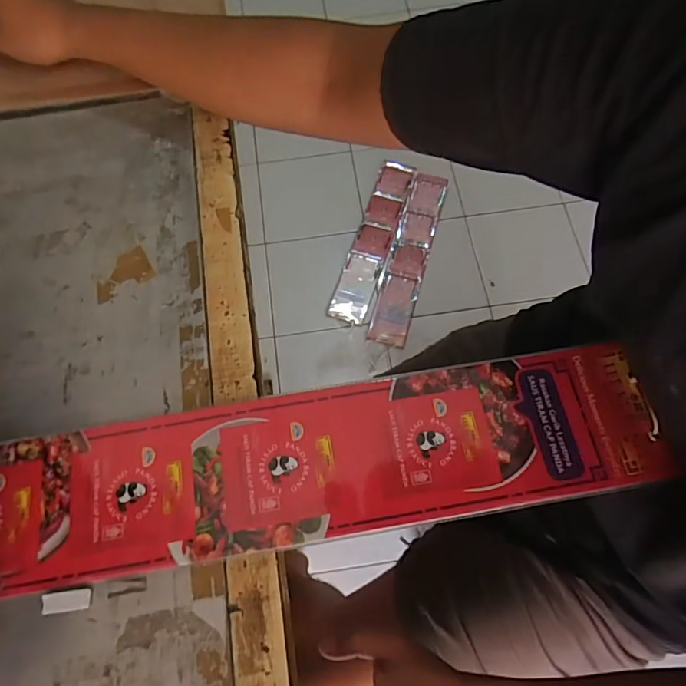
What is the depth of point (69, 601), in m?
0.319
